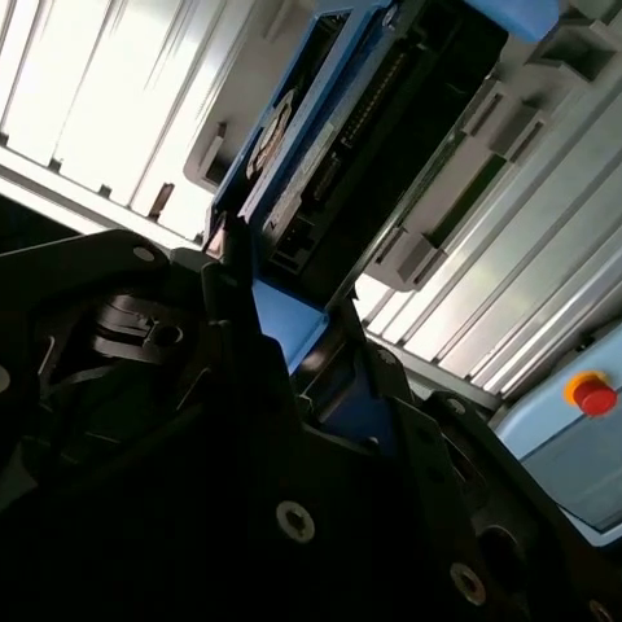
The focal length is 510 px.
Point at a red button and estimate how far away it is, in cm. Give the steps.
Location: (594, 395)
Edge pixels: (581, 384), (609, 411)
Apparent span = sqrt((609 - 581)^2 + (411 - 384)^2) = 39 px
Real span: about 3.1 cm
Depth = focal length * real span / apparent span = 510 * 3.1 / 39 = 40.5 cm
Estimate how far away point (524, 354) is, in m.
0.459
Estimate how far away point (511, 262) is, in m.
0.414
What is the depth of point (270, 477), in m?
0.070
